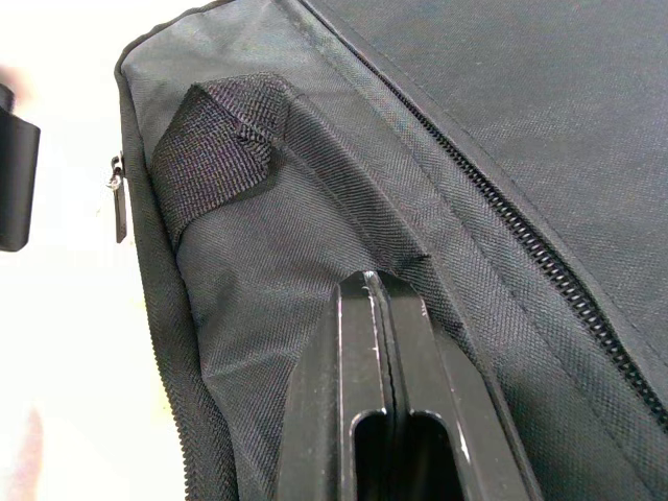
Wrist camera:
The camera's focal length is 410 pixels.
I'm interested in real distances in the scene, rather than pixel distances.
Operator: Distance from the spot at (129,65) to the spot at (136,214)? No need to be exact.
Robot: 8 centimeters
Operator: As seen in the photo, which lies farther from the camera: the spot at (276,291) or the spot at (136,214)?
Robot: the spot at (136,214)
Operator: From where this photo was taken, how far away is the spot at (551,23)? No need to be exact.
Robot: 13 centimeters
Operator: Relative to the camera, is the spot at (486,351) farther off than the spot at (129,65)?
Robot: no
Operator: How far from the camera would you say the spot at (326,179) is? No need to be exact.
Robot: 11 centimeters
